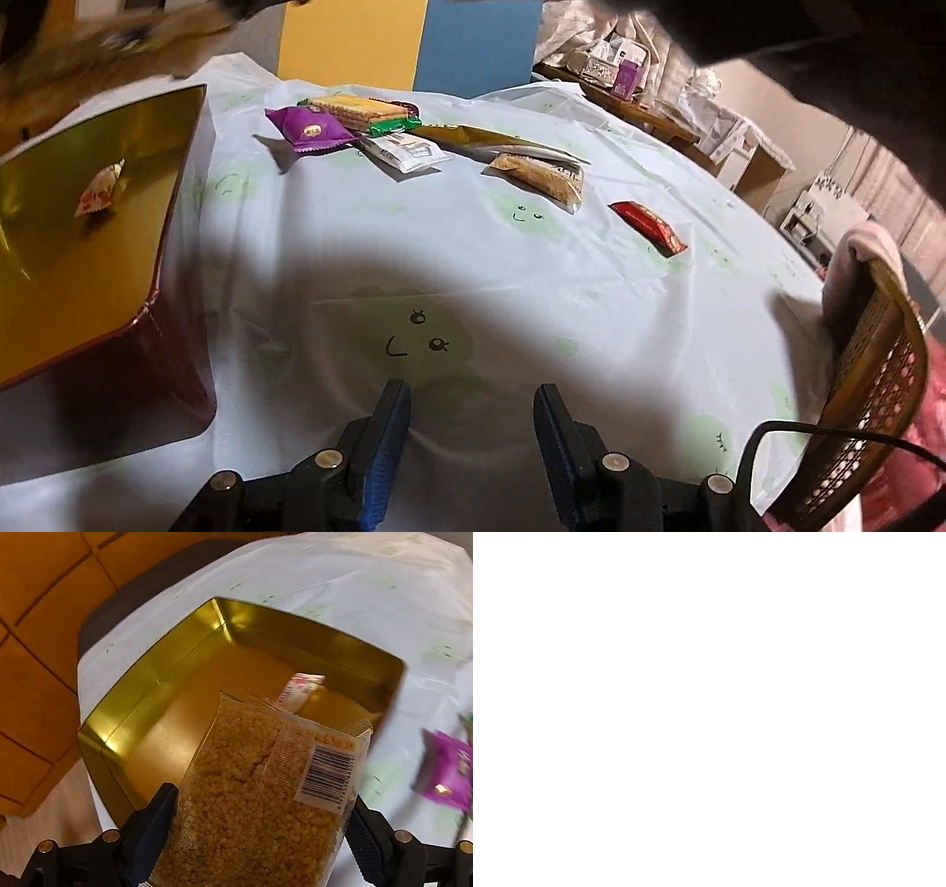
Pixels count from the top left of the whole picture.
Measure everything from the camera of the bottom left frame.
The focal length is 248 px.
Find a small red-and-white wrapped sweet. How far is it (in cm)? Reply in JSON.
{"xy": [301, 686], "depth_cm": 25.1}
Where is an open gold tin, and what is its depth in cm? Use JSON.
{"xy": [165, 678], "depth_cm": 32.4}
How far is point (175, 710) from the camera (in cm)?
29.1
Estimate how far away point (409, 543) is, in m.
0.390
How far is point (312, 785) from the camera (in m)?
0.093
